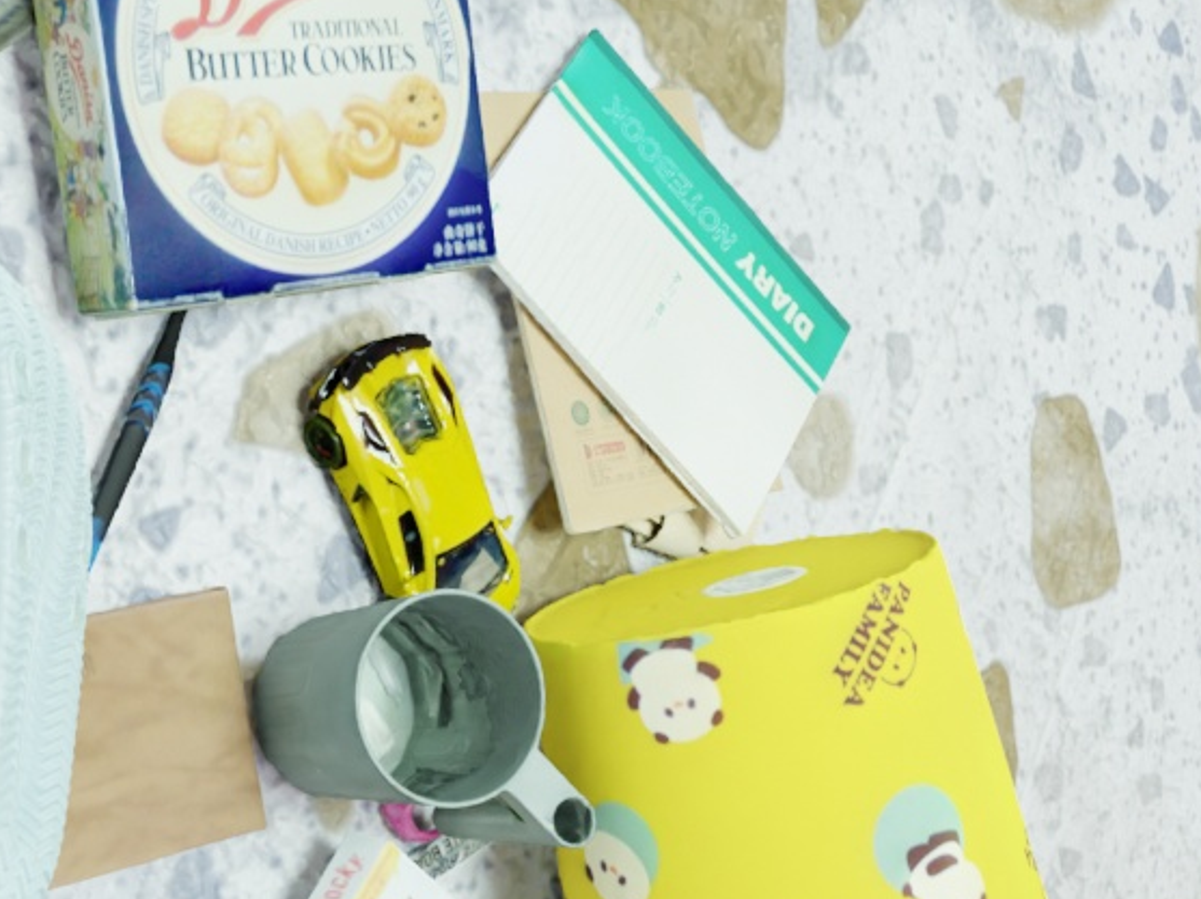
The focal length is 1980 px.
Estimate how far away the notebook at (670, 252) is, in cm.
94.6
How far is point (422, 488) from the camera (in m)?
0.839
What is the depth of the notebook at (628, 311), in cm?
94.4
